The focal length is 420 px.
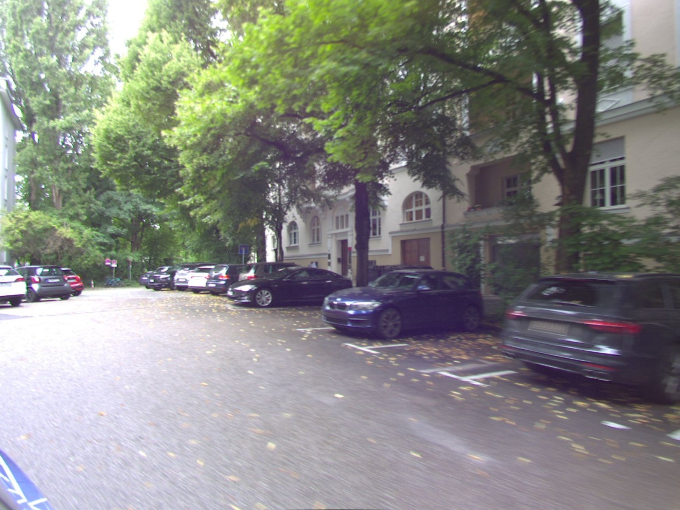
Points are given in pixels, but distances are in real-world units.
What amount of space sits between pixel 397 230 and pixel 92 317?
54.3 feet

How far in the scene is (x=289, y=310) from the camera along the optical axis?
13.7 m

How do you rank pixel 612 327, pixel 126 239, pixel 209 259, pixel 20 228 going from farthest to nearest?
pixel 126 239 > pixel 20 228 > pixel 209 259 > pixel 612 327

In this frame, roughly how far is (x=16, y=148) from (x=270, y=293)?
44.6 metres

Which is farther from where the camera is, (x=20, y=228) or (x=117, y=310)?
(x=20, y=228)

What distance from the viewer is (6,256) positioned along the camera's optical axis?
38792mm

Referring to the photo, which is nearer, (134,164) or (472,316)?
(472,316)

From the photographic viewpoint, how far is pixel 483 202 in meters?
21.5

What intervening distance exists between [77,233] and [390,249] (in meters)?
29.7

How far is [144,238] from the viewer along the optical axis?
185ft

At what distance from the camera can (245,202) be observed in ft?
44.6

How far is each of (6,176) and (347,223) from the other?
3199 cm

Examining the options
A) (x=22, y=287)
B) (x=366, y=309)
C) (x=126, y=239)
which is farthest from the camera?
(x=126, y=239)

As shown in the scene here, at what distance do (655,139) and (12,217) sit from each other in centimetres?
4259

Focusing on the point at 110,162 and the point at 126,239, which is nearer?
the point at 110,162

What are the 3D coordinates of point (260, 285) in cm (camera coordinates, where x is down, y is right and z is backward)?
(101, -272, -1457)

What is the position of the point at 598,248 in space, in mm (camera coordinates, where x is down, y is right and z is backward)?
(-124, 5350, -8775)

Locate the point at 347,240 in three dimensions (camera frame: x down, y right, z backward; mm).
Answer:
(-982, 508, -30356)

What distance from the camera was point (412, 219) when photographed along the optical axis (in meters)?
26.0

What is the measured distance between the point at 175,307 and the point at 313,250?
19701 millimetres

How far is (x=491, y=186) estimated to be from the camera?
831 inches

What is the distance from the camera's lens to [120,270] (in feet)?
138

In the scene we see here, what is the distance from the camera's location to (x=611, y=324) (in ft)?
14.6
